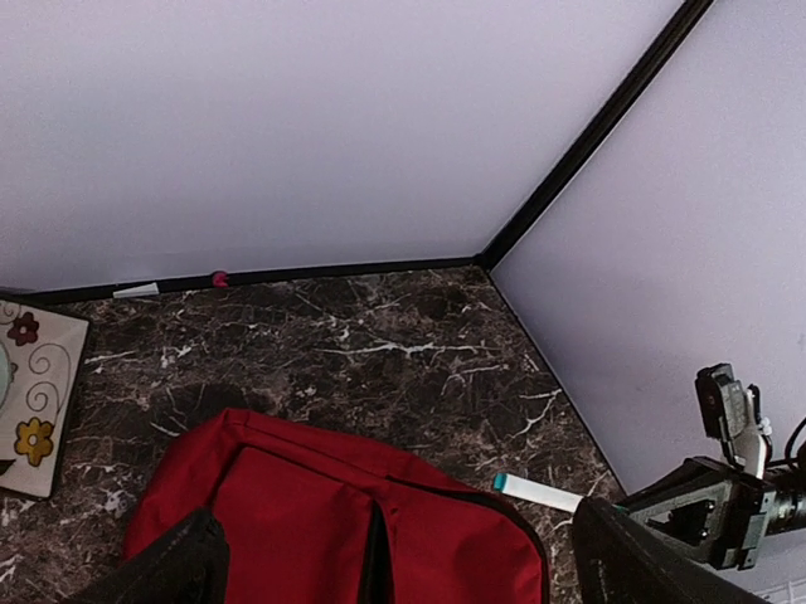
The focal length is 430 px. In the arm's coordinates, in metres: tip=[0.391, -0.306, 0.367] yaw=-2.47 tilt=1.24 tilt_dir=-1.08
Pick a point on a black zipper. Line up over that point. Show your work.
Black zipper: pixel (491, 502)
Spot straight below the gripper: (225, 600)
Gap right in the picture ~ 0.255 m
Gap up in the picture ~ 0.122 m
Picture right, in the arm's axes = (cos(yaw), sin(yaw)) = (cos(-2.47), sin(-2.47)) = (-0.783, -0.622)
Picture up, in the arm's axes = (-sin(yaw), cos(yaw)) = (0.622, -0.783)
Move = gap right * picture right + gap up * picture up = 0.255 * (-0.783, -0.622) + 0.122 * (0.622, -0.783) = (-0.124, -0.254) m
New position = tip + move = (0.391, -0.306) + (-0.124, -0.254) = (0.267, -0.560) m
Length of the move = sqrt((-0.124)**2 + (-0.254)**2) = 0.283 m
Lined up to begin with (within 0.02 m)? 0.283 >= 0.02, so no
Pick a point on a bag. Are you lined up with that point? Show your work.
Bag: pixel (331, 516)
Spot straight below the gripper: (225, 600)
Gap right in the picture ~ 0.085 m
Gap up in the picture ~ 0.096 m
Picture right, in the arm's axes = (cos(yaw), sin(yaw)) = (cos(-2.47), sin(-2.47)) = (-0.783, -0.622)
Picture up, in the arm's axes = (-sin(yaw), cos(yaw)) = (0.622, -0.783)
Move = gap right * picture right + gap up * picture up = 0.085 * (-0.783, -0.622) + 0.096 * (0.622, -0.783) = (-0.007, -0.128) m
New position = tip + move = (0.391, -0.306) + (-0.007, -0.128) = (0.384, -0.434) m
Length of the move = sqrt((-0.007)**2 + (-0.128)**2) = 0.128 m
Lined up (within 0.02 m)? 0.128 >= 0.02, so no
